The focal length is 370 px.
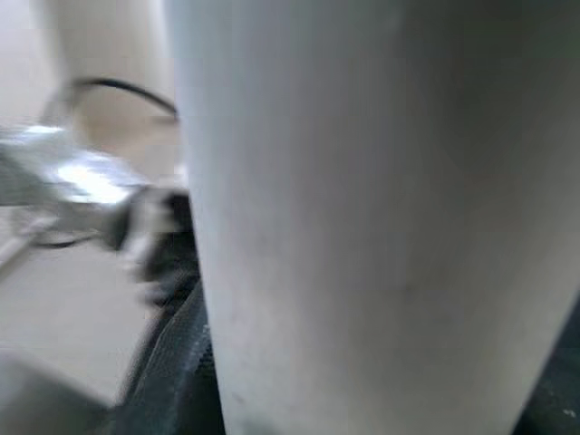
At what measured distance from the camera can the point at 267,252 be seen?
5.4 centimetres

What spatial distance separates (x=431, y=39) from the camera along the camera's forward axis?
4.0 centimetres

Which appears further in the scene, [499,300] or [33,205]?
[33,205]

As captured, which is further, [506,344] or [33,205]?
[33,205]

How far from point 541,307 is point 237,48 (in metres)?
0.058

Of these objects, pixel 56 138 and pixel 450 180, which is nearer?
pixel 450 180

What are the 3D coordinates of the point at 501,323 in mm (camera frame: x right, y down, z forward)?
(32, 16, 55)

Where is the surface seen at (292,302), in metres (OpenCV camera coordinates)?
(0.000, 0.013, 0.055)

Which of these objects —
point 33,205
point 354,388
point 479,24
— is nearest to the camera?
point 479,24

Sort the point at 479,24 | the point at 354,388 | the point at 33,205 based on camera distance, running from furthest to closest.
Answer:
1. the point at 33,205
2. the point at 354,388
3. the point at 479,24

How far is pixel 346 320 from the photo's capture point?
0.178 ft

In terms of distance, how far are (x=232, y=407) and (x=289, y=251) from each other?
0.107 feet

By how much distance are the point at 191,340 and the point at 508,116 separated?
0.195 feet

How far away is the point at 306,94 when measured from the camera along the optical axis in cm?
4.4

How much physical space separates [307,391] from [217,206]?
0.034 meters

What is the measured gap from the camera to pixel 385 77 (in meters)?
0.042

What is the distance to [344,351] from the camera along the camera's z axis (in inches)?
2.23

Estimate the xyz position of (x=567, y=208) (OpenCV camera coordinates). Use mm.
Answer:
(37, -1, 49)

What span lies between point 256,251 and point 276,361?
20 millimetres

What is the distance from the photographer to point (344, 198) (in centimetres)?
4.8

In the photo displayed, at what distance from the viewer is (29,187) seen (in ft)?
0.824

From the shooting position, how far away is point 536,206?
0.048m
